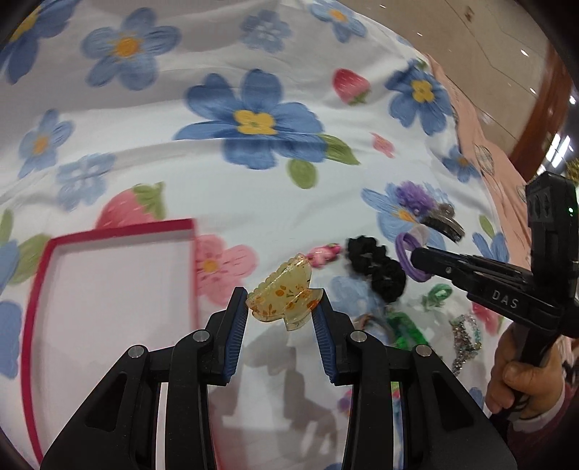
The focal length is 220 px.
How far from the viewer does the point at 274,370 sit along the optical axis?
0.159 m

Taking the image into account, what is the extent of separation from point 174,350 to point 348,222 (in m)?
0.254

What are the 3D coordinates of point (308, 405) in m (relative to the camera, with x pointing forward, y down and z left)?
(0.143, 0.136, -0.023)

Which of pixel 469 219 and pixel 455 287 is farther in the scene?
pixel 469 219

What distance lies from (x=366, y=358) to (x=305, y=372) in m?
0.121

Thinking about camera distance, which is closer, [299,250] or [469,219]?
[299,250]

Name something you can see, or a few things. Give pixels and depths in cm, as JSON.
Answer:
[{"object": "sheet", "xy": [217, 188], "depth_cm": 27.0}, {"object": "pink clip", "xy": [324, 253], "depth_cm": 23.2}]

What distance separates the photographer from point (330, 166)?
36.0 cm

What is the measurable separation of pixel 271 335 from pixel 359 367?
0.418 feet

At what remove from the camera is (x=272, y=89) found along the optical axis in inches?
15.41

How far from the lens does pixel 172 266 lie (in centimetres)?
20.2

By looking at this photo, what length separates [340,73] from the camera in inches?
16.53

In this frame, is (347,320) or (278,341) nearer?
(347,320)

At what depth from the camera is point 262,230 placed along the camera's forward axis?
24.7 centimetres

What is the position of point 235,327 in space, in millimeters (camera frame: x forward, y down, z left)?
(88, 38, 19)

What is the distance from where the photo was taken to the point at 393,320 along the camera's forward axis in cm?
19.8

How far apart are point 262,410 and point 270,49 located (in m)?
0.562

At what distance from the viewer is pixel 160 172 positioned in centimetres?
26.5
